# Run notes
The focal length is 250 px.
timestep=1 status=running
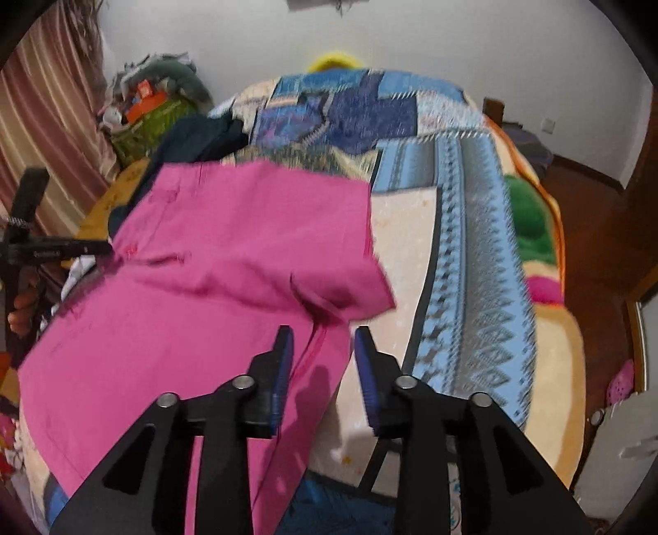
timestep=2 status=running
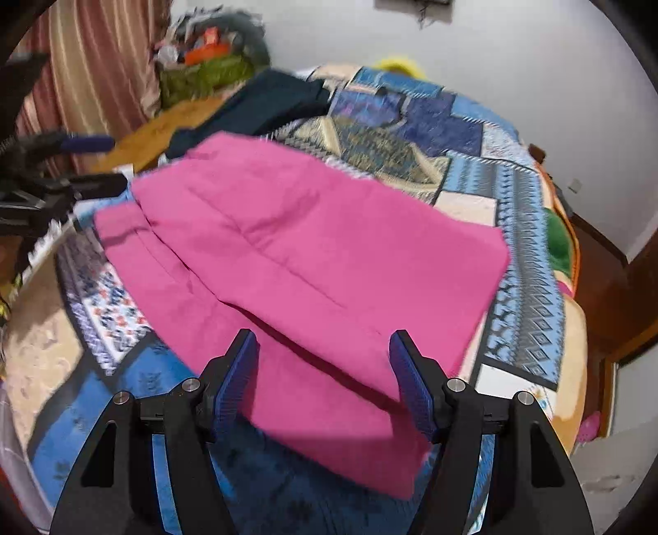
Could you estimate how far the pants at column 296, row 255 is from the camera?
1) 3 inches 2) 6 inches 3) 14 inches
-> 2) 6 inches
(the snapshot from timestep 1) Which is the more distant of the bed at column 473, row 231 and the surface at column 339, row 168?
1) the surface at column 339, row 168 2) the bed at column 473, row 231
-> 1) the surface at column 339, row 168
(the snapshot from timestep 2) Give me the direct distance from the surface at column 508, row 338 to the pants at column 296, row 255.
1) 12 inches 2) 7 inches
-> 2) 7 inches
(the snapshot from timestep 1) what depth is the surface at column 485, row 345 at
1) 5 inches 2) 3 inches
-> 1) 5 inches
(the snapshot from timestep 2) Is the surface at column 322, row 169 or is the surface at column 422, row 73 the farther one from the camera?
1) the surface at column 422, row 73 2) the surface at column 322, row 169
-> 1) the surface at column 422, row 73
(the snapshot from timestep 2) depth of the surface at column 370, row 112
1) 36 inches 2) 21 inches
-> 2) 21 inches
